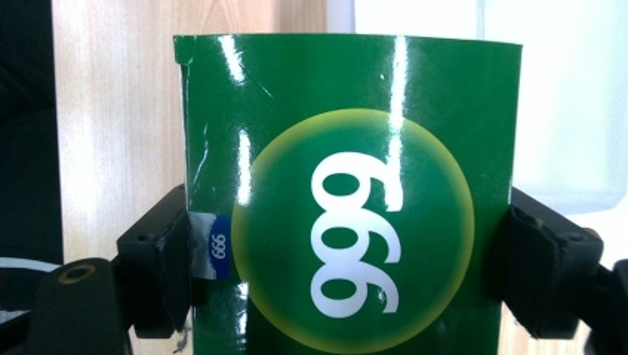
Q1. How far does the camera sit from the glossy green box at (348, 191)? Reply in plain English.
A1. 7 centimeters.

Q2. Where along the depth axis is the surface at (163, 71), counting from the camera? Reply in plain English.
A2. Its depth is about 27 centimeters.

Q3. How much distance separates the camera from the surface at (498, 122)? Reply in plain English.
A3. I'd estimate 7 centimeters.

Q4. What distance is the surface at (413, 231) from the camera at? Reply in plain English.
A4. Its depth is about 8 centimeters.

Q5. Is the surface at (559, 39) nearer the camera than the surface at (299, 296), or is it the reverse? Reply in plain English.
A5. That's the surface at (299, 296).

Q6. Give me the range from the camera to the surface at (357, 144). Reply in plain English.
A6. Close to 7 centimeters.

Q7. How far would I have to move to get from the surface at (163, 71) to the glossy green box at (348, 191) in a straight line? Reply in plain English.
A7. Best guess: 26 centimeters.

